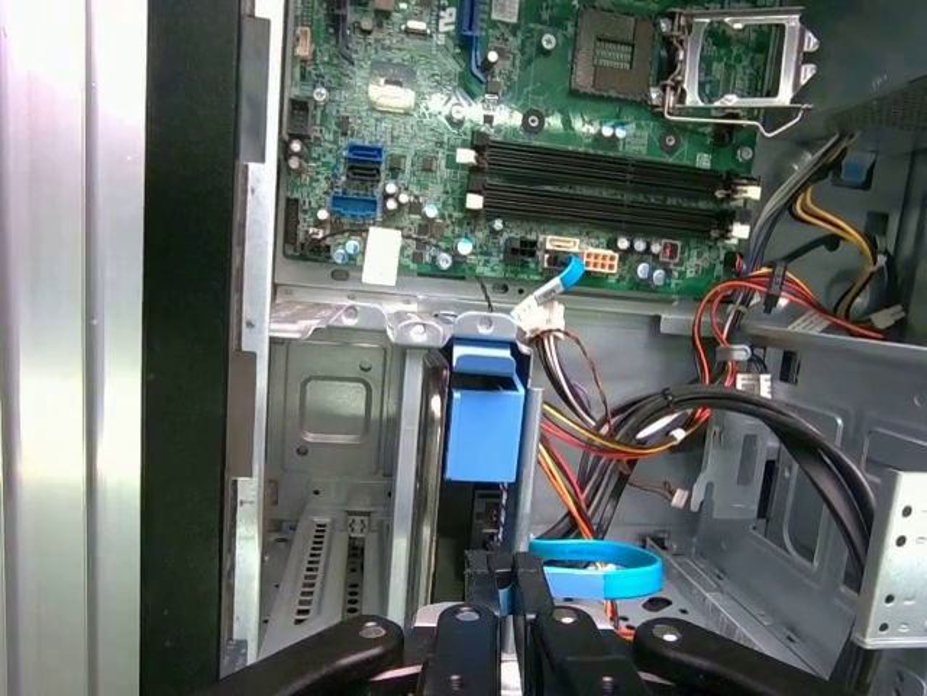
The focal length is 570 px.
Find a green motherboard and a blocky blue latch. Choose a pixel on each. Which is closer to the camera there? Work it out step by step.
Green motherboard: pixel (494, 131), depth ≈ 29.0 cm
Blocky blue latch: pixel (487, 390), depth ≈ 16.2 cm
Compare the depths: 16.2 < 29.0
Closer: blocky blue latch
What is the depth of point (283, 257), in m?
0.289
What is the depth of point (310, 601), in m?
0.226
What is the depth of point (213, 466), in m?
0.137
